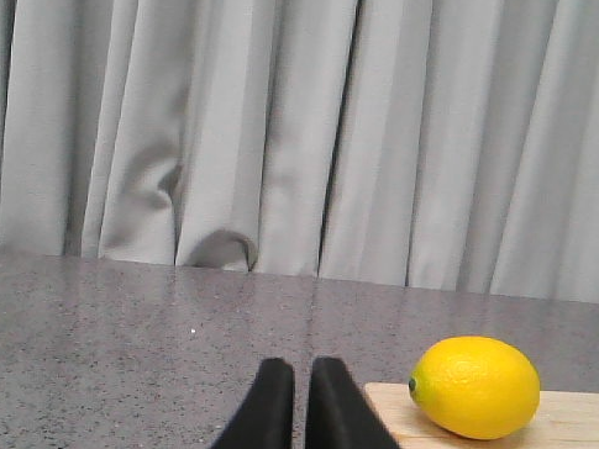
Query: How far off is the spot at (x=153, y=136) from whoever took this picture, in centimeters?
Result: 71.2 cm
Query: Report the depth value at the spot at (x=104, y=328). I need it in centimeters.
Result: 53.6 cm
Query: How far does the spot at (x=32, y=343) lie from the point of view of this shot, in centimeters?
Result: 48.8 cm
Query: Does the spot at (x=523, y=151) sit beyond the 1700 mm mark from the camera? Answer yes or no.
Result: No
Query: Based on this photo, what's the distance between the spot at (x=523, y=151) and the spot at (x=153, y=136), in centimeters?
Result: 46.1 cm
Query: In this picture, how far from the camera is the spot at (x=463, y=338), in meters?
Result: 0.408 m
